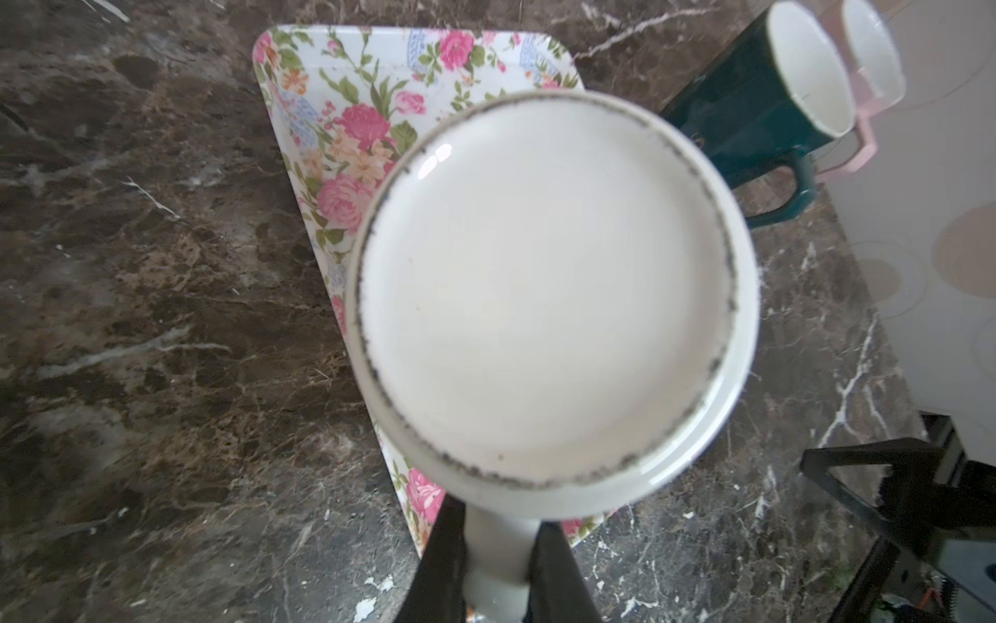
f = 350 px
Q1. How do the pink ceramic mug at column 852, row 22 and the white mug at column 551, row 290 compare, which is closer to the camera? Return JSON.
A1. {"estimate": "white mug"}

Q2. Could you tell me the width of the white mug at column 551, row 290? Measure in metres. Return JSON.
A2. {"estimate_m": 0.068}

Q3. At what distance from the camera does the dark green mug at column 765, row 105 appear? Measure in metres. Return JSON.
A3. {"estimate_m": 0.199}

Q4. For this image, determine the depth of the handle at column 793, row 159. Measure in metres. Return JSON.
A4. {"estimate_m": 0.210}

